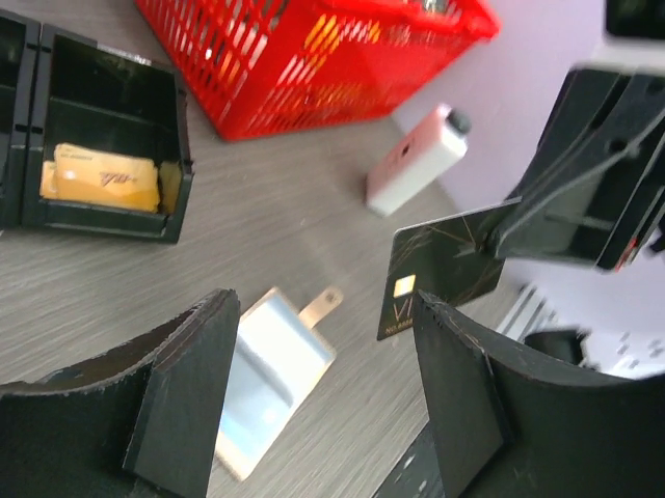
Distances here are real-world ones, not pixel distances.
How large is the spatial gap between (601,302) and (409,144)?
484mm

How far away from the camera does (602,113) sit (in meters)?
0.21

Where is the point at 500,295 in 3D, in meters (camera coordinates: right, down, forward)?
(0.297, 0.078, 0.724)

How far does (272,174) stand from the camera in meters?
0.54

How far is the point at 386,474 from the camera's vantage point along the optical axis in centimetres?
41.9

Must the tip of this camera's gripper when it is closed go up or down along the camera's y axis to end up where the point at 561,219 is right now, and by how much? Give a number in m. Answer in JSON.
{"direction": "up", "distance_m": 0.034}

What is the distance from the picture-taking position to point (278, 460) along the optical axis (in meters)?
0.36

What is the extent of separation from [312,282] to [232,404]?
0.17 metres

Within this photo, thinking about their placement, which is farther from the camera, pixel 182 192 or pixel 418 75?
pixel 418 75

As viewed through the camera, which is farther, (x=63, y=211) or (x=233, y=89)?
(x=233, y=89)

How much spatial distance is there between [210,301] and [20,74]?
317 millimetres

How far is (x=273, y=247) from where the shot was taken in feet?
1.57

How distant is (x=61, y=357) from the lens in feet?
1.01

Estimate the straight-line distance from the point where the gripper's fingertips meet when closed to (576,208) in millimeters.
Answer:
151

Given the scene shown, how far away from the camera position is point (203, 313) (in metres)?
0.12

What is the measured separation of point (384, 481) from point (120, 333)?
0.970ft

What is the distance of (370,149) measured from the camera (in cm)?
70.1

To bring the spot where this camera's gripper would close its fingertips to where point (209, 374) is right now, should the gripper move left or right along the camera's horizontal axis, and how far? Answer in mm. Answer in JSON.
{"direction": "left", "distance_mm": 31}

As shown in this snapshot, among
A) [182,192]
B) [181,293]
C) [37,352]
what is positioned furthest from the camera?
[181,293]

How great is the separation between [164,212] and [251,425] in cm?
21.3

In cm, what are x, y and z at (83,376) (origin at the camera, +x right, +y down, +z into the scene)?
(-4.4, 2.2, 7.2)

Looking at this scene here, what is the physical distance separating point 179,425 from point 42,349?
0.28m

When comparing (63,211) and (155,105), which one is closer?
(63,211)

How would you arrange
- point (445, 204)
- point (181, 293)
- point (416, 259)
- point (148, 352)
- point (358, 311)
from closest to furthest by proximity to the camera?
point (148, 352) < point (416, 259) < point (181, 293) < point (358, 311) < point (445, 204)

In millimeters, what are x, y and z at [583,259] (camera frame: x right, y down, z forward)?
(136, 5, 219)

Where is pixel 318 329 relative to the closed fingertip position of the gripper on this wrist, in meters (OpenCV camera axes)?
(-0.014, 0.070, 0.310)

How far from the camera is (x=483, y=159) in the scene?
2.465 feet
